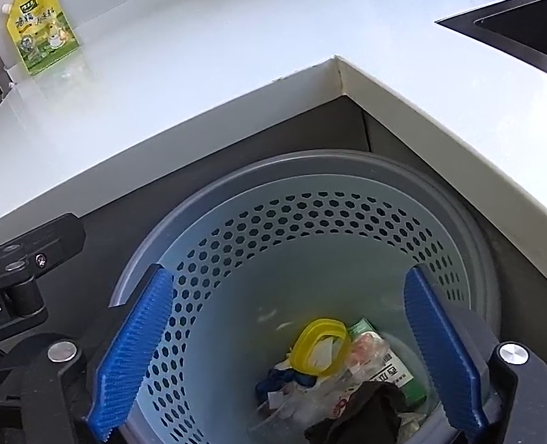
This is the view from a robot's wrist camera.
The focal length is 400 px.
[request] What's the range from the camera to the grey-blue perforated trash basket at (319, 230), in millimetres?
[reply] 379
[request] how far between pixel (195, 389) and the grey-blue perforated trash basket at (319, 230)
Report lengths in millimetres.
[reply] 190
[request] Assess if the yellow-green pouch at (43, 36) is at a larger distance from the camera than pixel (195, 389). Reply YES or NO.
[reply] YES.
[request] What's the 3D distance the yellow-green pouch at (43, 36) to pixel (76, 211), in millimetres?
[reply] 593
